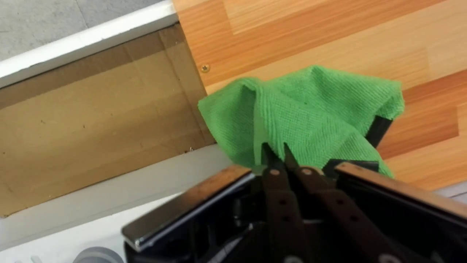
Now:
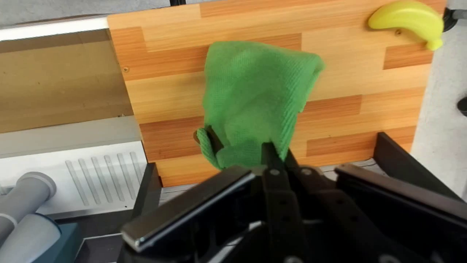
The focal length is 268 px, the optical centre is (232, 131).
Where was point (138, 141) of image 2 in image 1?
hidden
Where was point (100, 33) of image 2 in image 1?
[152, 41]
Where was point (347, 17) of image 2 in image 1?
out of view
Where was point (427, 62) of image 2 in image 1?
out of view
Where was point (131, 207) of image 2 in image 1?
out of view
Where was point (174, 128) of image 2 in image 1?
hidden
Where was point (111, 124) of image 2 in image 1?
[179, 162]
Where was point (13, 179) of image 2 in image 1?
[66, 262]
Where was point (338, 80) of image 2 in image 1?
out of view
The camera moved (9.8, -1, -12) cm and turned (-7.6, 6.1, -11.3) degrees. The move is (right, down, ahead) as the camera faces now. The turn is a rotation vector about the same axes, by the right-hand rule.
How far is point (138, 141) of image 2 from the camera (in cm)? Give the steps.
In image 1: hidden, so can't triangulate
Depth by eye ≈ 37.3 cm
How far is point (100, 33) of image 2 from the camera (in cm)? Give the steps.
In image 1: (152, 41)
Lens distortion: small
With the camera's turn undone = (152, 41) rotated by (7.6, -6.1, 11.3) degrees = (139, -23)
Parallax in y = -23 - 33 = -56 px
Pixels from centre = -23 - 131 = -154 px
Depth = (focal length · move down - pixels from centre · move ahead) / parallax = (268 · (-1) - (-154) · (-12)) / (-56) = (-268 - 1848) / (-56) = -2116 / (-56) = 37.8 cm
